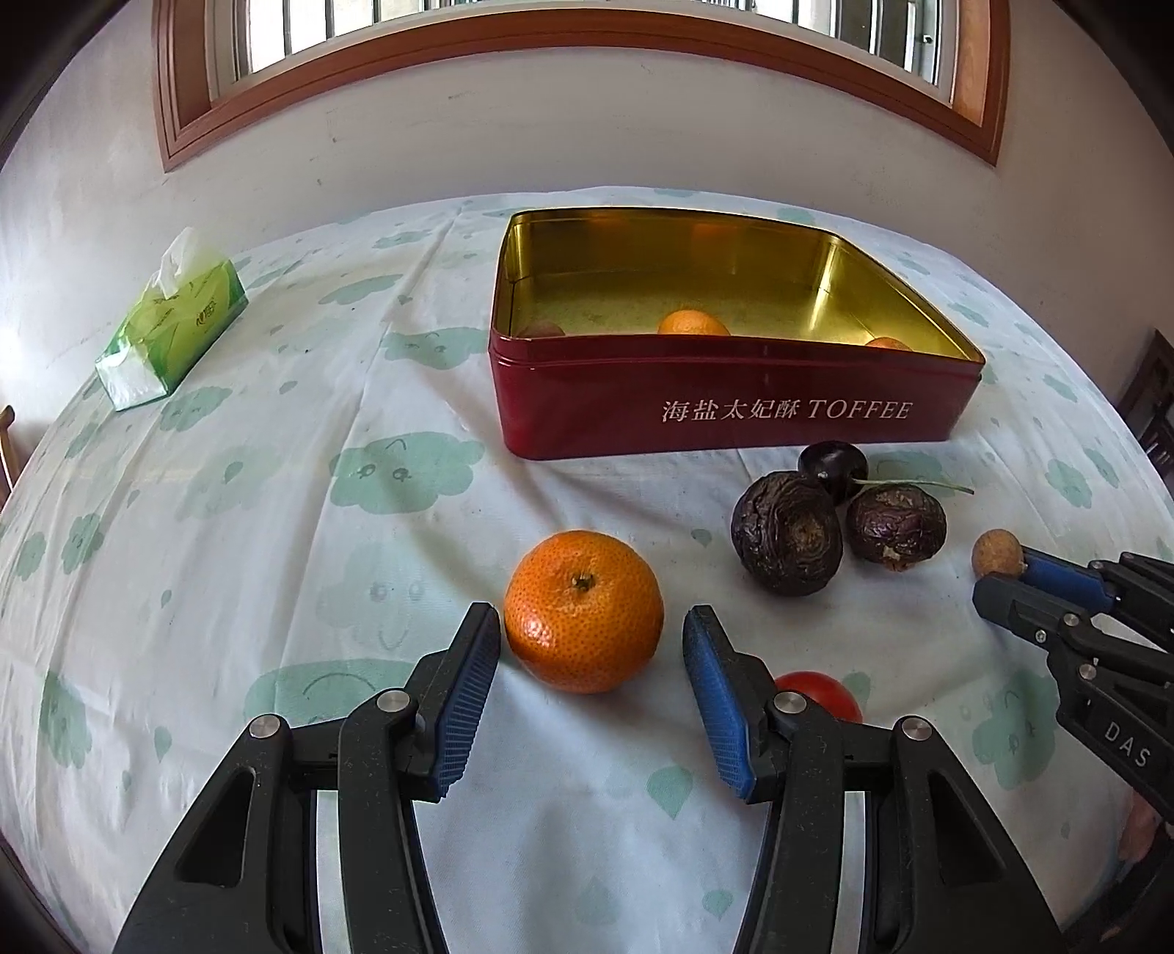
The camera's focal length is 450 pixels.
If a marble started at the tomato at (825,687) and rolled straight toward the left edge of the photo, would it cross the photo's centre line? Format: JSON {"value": "yes"}
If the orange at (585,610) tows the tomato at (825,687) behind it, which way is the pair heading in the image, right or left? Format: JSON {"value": "left"}
